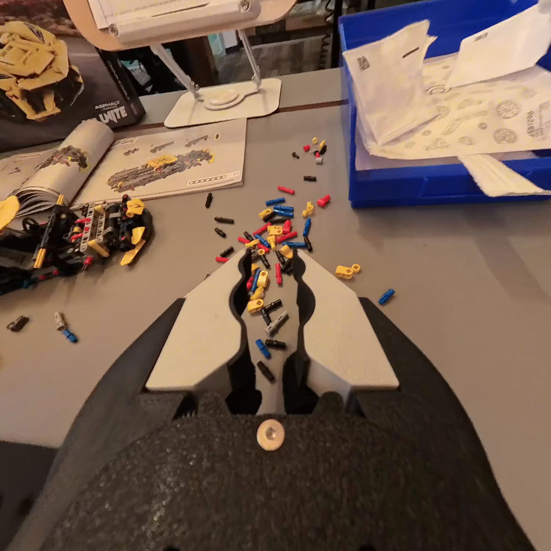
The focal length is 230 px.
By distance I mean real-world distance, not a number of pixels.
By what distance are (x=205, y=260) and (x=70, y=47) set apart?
457mm

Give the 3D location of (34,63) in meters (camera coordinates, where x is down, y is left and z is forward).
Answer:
(-0.354, 0.403, 0.386)

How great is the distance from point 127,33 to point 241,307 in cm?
45.5

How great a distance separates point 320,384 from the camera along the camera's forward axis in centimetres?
7.0

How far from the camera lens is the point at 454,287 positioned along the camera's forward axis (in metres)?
0.194

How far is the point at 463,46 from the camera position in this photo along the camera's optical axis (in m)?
0.278

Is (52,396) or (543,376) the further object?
(52,396)

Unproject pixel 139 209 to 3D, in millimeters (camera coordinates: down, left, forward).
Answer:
(-77, 159, 269)

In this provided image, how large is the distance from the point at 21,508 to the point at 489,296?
347mm

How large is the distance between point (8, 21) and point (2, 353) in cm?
49.6

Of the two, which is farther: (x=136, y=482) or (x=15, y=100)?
(x=15, y=100)

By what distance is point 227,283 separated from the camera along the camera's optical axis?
102 millimetres

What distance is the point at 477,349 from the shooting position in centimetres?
16.6

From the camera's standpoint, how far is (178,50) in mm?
1348

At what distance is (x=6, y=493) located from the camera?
0.460 ft

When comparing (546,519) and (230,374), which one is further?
(546,519)

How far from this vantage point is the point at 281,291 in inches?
8.48
